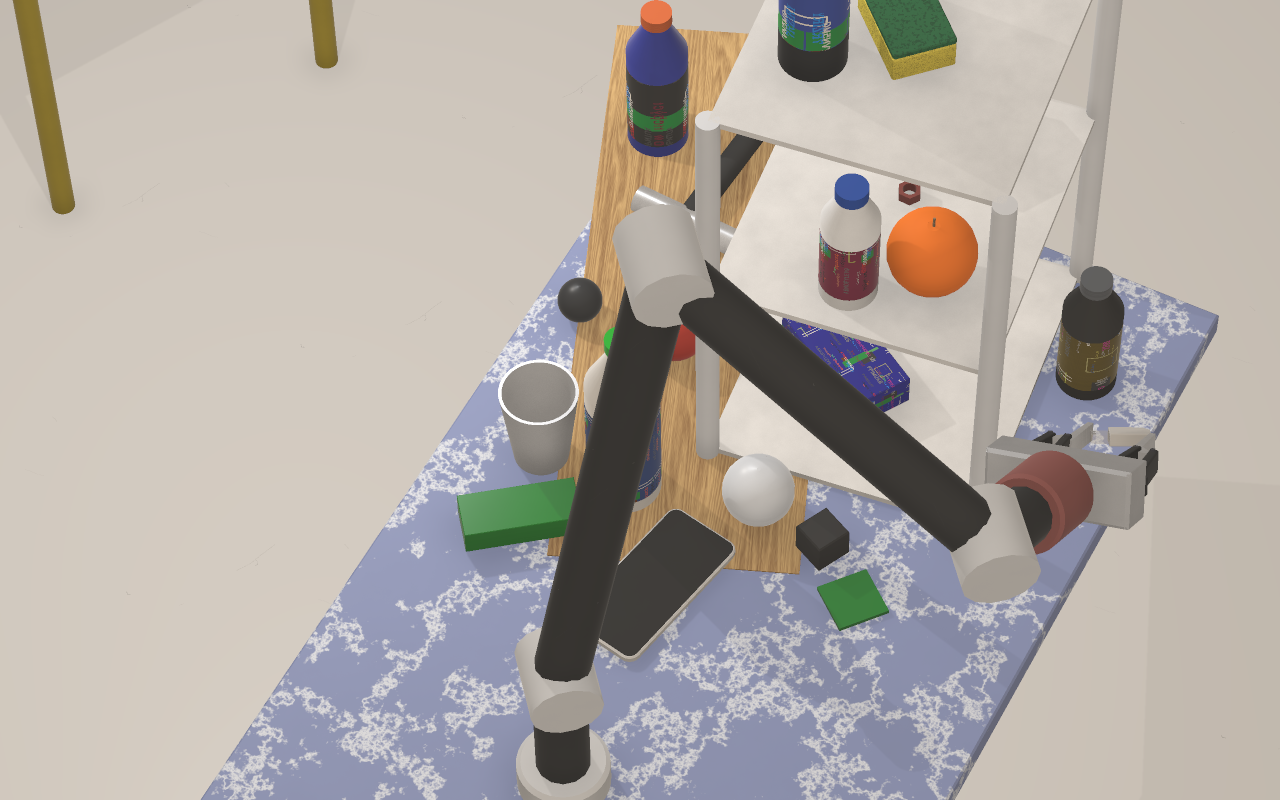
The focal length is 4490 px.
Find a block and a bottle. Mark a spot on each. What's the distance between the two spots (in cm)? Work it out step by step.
Block: at (515, 514), depth ≈ 409.2 cm
Bottle: at (849, 245), depth ≈ 387.7 cm
Difference across the image ≈ 37.9 cm
Depth difference = 409.2 - 387.7 = 21.5 cm
Straight-line distance = √(difference across the image² + depth difference²) = √(37.9² + 21.5²) = 43.6 cm
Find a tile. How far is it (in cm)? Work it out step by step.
Pixel: (852, 600)
Edge pixels: (828, 608), (877, 590)
Size in the image = √((877 - 828)² + (608 - 590)²) = 52 px
True size ≈ 4.8 cm
Distance from the camera = focal length · true size / size in the image = 4490 · 4.8 / 52 = 414.5 cm
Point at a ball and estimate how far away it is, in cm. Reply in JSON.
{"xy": [580, 300], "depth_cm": 422.1}
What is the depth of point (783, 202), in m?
4.025
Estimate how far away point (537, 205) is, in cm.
537.2
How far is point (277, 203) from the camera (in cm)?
537.8
